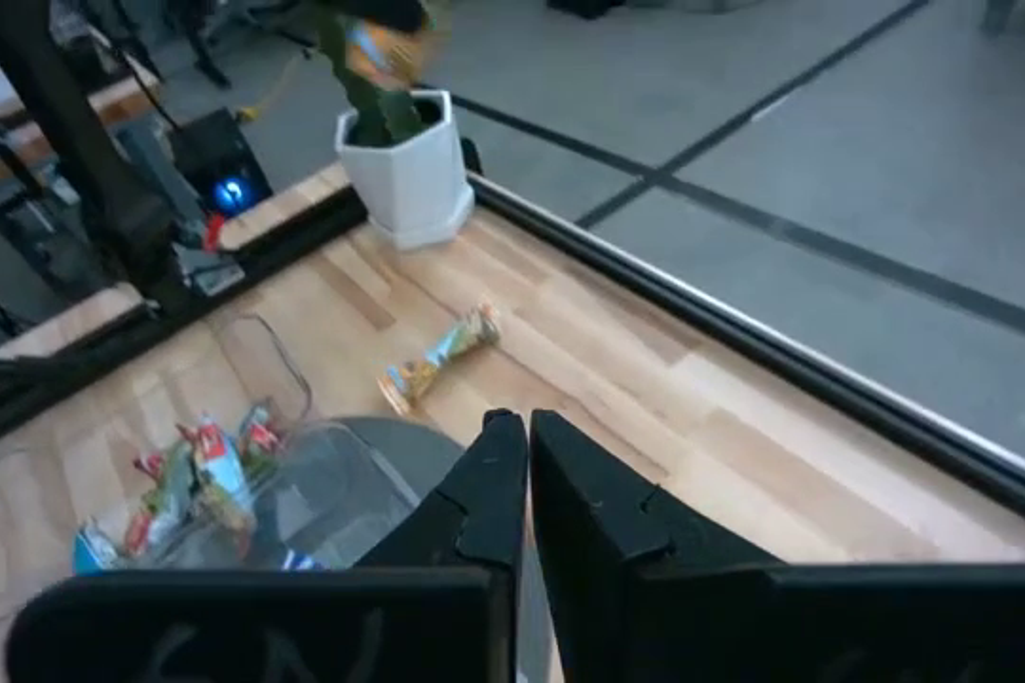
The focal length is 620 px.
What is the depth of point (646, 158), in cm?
228.7
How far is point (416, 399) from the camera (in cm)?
57.0
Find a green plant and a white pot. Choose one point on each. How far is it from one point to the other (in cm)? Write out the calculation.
Green plant: pixel (391, 124), depth ≈ 65.3 cm
White pot: pixel (409, 177), depth ≈ 66.3 cm
Difference across the image ≈ 5.7 cm
Depth difference = 66.3 - 65.3 = 1.0 cm
Straight-line distance = √(difference across the image² + depth difference²) = √(5.7² + 1.0²) = 5.8 cm
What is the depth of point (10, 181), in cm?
139.5
